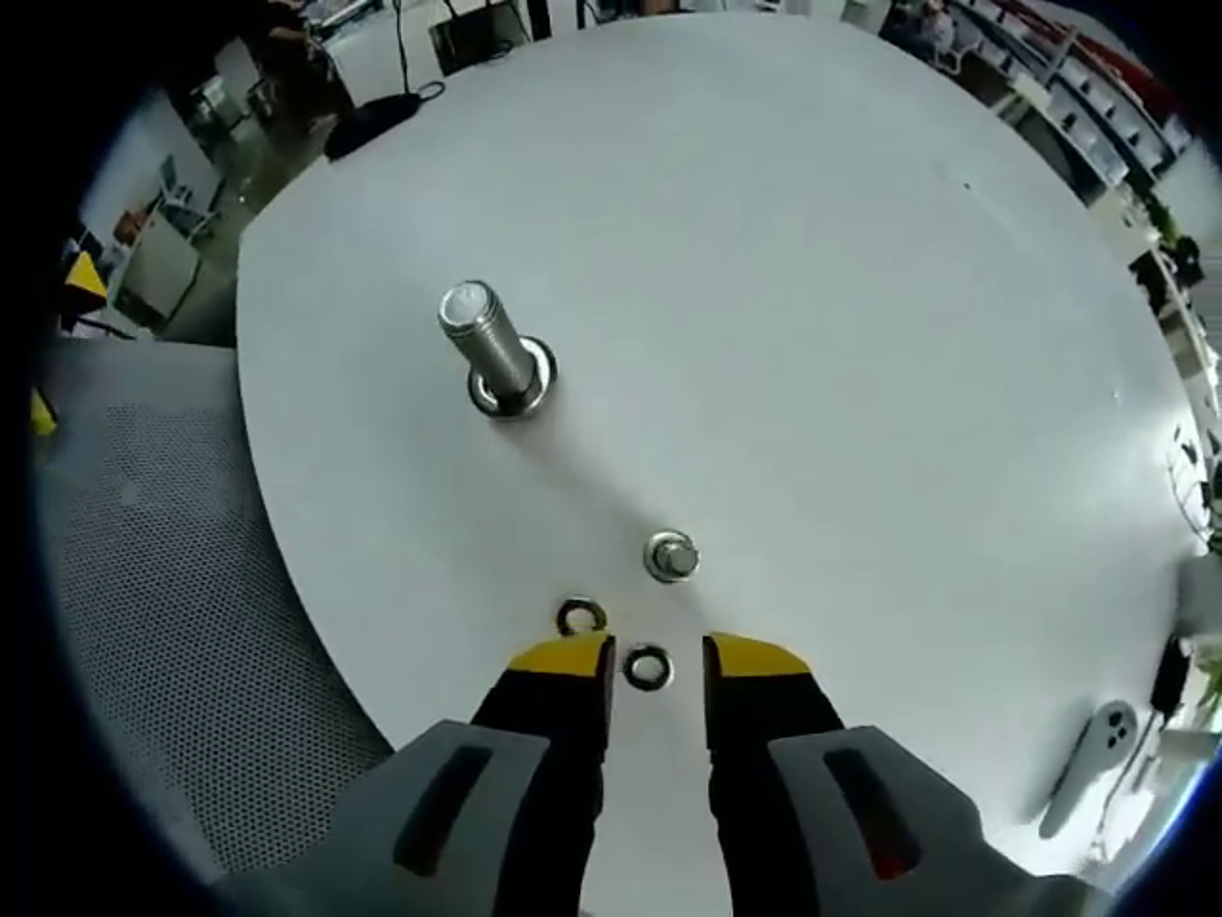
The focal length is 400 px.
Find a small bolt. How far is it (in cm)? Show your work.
Position in the image: (671, 556)
Endpoints: (644, 557), (697, 557)
Size in pixels = 697 - 644 = 53 px
Real size ≈ 2.1 cm
Distance = focal length × real size / size in pixels = 400 × 2.1 / 53 = 15.8 cm
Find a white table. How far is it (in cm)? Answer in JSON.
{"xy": [860, 285], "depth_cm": 18.4}
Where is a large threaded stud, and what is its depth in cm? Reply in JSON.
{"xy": [489, 344], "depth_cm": 11.5}
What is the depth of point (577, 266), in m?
0.183
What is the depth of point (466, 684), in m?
0.140
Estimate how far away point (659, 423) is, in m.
0.165
